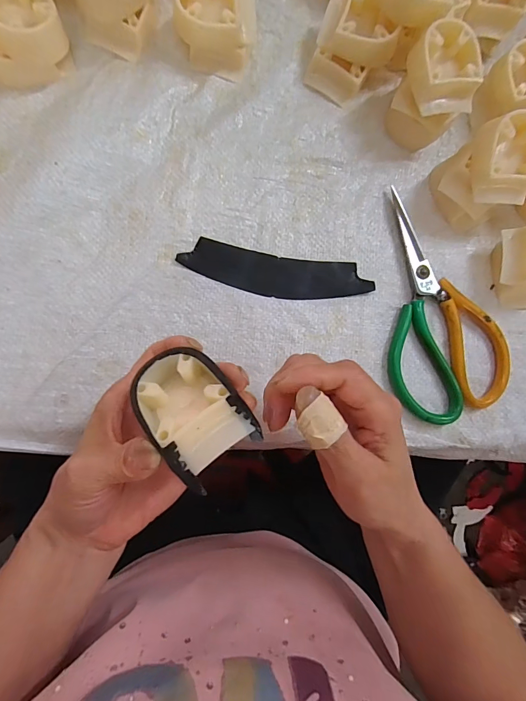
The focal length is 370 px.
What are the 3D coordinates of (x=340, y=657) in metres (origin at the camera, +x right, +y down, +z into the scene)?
(0.046, 0.182, 0.222)

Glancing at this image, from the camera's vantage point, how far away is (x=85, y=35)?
30.1 cm

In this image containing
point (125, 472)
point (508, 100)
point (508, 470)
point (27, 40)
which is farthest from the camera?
point (508, 470)

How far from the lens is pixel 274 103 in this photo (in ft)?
1.03

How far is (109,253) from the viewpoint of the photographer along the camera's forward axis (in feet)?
0.94

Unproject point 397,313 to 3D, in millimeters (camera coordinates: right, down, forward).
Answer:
(112, -31, 312)

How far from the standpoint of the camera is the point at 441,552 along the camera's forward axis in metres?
0.23

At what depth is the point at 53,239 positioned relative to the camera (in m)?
0.28

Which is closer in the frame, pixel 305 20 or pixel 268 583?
pixel 268 583

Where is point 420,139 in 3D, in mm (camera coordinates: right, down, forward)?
(133, -178, 316)

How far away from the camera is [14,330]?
0.888 feet

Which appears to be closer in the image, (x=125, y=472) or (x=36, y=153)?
(x=125, y=472)

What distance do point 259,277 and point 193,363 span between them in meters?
0.13

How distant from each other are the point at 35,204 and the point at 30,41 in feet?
0.37

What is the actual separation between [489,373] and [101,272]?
1.072 ft

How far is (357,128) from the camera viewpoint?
1.063 ft

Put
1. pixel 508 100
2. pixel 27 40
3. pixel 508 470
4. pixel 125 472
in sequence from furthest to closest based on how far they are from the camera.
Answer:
pixel 508 470 → pixel 508 100 → pixel 27 40 → pixel 125 472

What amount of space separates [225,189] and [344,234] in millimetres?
104

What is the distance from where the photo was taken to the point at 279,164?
0.31m

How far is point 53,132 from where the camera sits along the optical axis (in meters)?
0.28

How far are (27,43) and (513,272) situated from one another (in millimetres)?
401

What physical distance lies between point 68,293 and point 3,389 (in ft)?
0.27
